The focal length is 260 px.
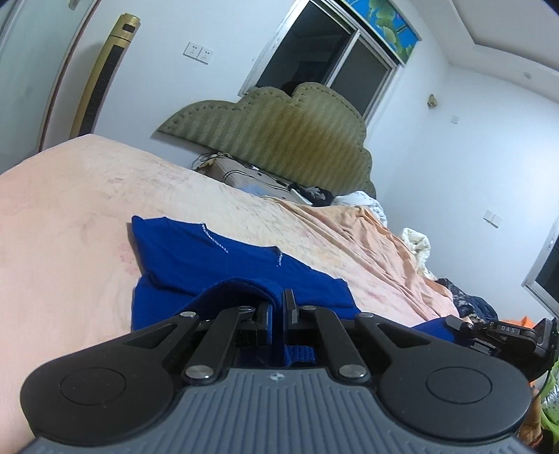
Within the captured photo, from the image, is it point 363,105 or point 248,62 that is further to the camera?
point 363,105

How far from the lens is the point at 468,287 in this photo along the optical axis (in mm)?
1701

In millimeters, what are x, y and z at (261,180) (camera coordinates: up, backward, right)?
(298, -1508, -99)

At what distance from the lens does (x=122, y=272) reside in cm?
29.4

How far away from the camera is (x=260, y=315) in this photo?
0.099 metres

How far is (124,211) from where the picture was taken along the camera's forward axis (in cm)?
41.9

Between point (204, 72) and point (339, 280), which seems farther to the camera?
point (204, 72)

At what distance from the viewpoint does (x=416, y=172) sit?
2353mm

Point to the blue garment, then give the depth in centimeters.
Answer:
(196,255), 40.7 centimeters

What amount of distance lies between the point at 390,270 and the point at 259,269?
0.571 meters

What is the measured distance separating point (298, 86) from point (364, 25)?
87.4 cm

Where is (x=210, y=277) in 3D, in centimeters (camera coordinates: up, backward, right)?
(-6.9, -37.3, -10.0)

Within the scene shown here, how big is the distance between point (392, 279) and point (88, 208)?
86.3cm

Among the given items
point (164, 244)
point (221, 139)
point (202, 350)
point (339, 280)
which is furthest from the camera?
point (221, 139)

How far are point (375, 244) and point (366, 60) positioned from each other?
5.548 feet

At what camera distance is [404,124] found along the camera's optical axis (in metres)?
2.246

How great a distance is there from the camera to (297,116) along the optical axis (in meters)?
1.711

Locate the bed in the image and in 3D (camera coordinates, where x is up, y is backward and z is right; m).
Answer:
(63, 217), at (0.021, -0.295, -0.326)

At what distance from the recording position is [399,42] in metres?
1.708
